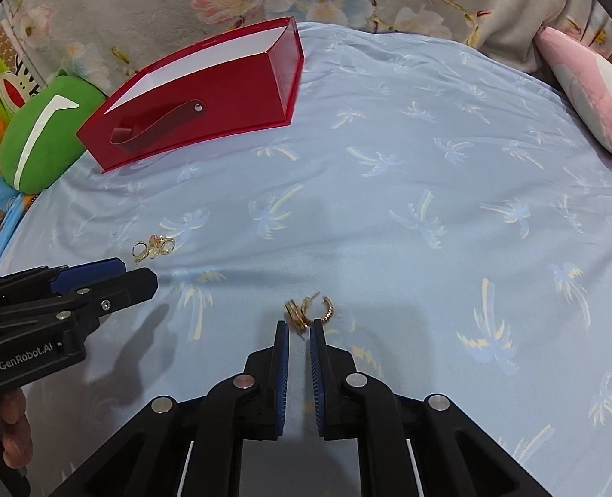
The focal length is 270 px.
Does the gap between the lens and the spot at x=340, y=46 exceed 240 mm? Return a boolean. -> True
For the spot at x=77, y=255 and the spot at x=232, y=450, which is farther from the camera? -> The spot at x=77, y=255.
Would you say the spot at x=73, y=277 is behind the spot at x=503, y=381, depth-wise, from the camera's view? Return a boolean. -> True
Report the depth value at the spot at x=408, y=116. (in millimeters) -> 261 mm.
